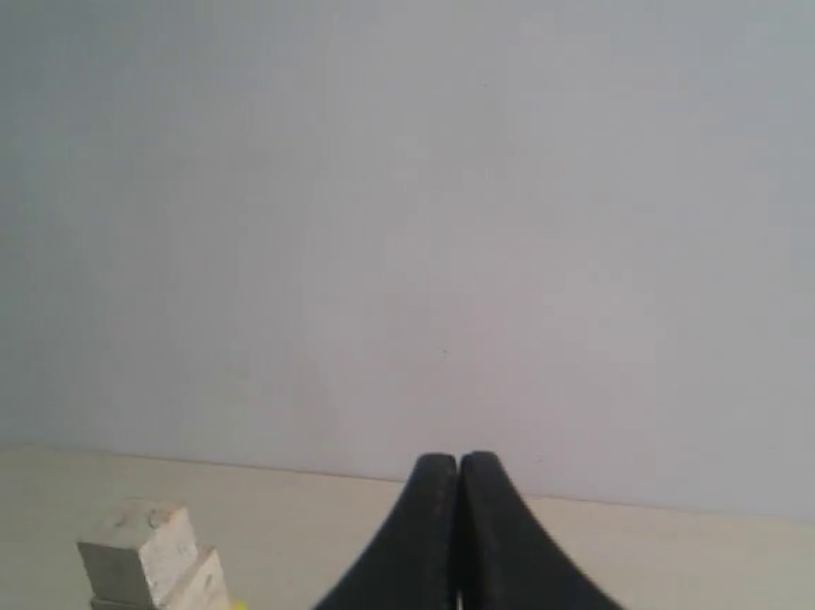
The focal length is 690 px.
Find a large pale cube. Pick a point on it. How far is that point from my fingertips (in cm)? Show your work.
Where the fingertips would meet: pixel (458, 507), depth ~ 12.0 cm
Large pale cube: pixel (139, 551), depth ~ 36.0 cm
Forward = object depth - fingertip depth = 36.0 - 12.0 = 24.0 cm
Right of the fingertips ~ -16.1 cm
Down from the fingertips ~ 8.9 cm
Straight-line distance = sqrt(forward**2 + right**2 + down**2) = sqrt(24.0**2 + (-16.1)**2 + 8.9**2) = 30.2 cm
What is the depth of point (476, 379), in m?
0.681
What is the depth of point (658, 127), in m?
0.545
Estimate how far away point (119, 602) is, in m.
0.383
